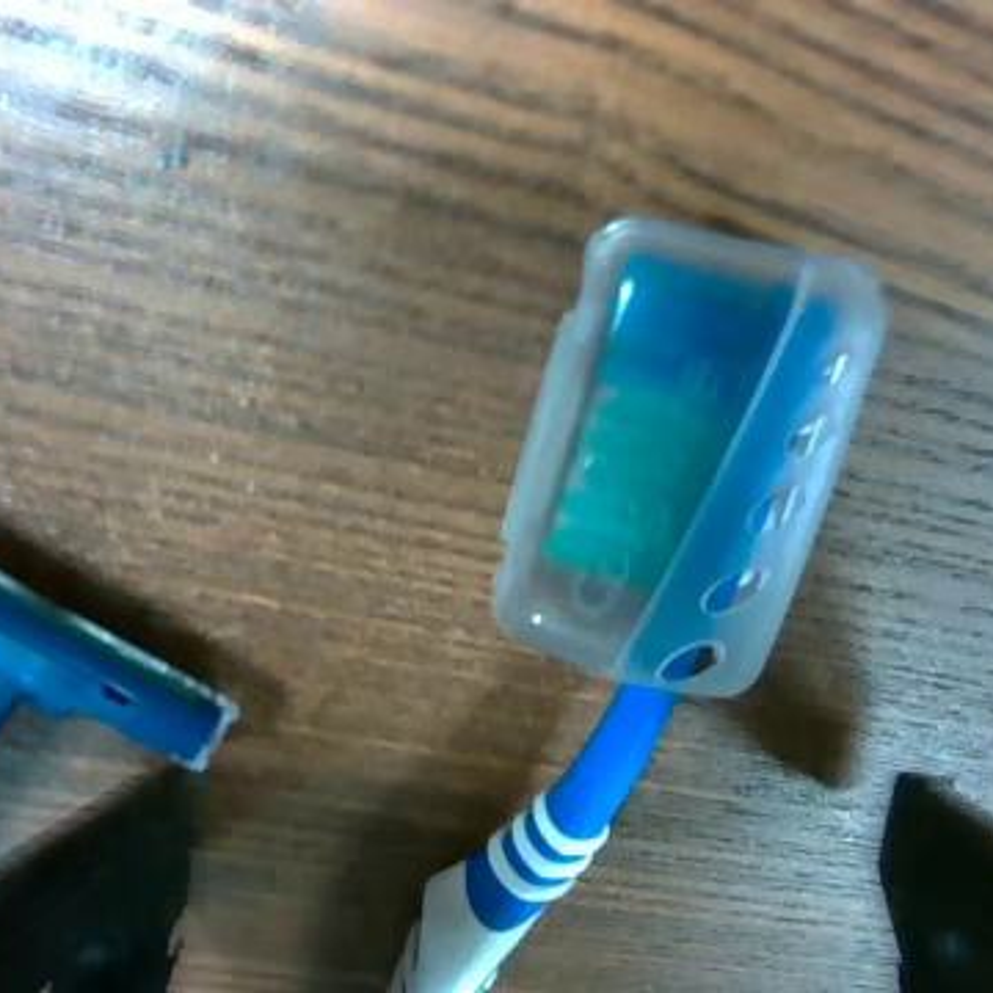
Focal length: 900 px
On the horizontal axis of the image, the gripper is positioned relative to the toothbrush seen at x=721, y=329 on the left.
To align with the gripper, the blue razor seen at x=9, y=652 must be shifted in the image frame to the right.
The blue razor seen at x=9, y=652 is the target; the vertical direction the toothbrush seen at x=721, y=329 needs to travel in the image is down.
